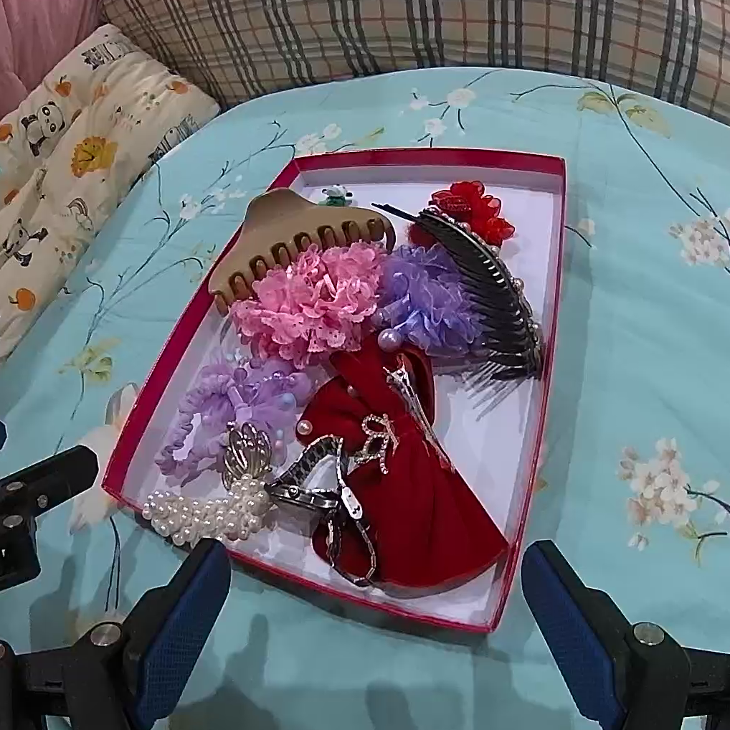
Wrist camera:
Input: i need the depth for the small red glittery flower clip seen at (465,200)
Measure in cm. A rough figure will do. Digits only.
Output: 24
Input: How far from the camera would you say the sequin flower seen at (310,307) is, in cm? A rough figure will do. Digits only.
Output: 22
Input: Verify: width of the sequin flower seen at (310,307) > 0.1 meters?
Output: No.
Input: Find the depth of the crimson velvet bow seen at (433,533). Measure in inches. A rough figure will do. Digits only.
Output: 7
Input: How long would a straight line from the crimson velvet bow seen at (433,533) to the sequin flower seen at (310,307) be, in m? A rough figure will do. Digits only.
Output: 0.12
